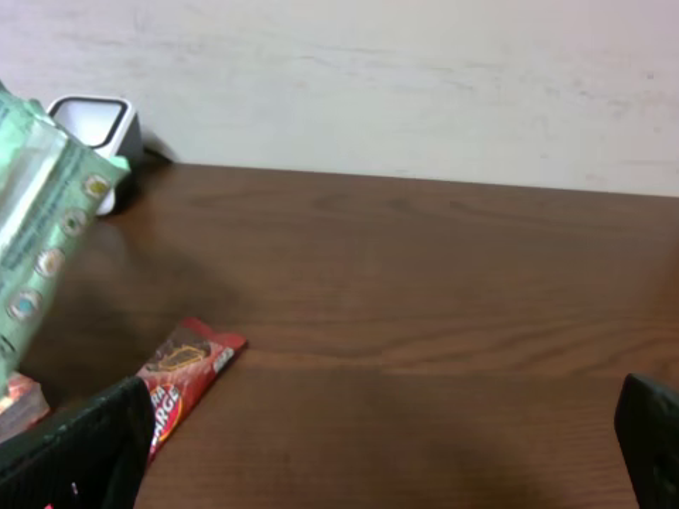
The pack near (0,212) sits 17.6 cm from the camera.
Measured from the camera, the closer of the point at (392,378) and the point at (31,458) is the point at (31,458).
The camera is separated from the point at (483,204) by 55.1 cm.
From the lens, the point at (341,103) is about 55.7 cm away.
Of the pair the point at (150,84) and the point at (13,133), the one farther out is the point at (150,84).
